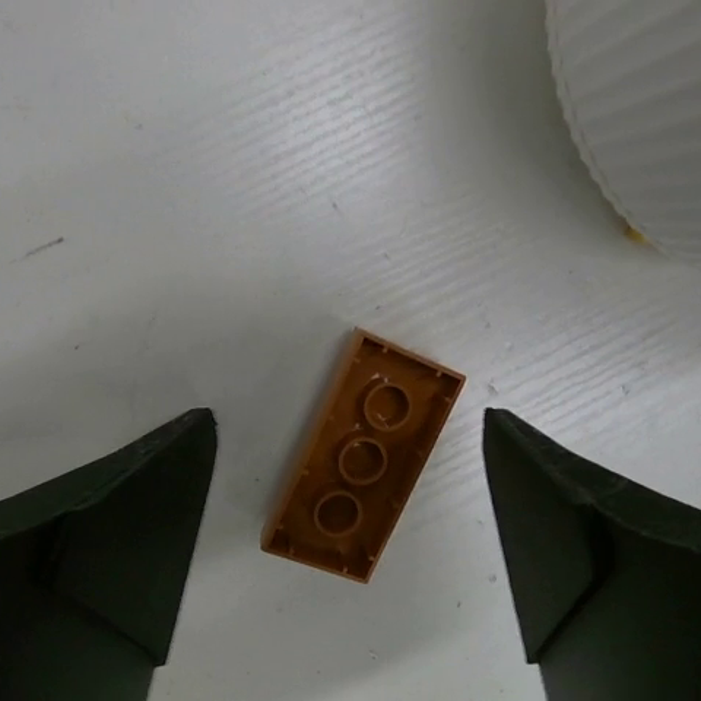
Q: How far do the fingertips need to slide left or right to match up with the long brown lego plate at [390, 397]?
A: 0.012 m to the right.
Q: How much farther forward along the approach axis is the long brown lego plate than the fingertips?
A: 0.010 m.
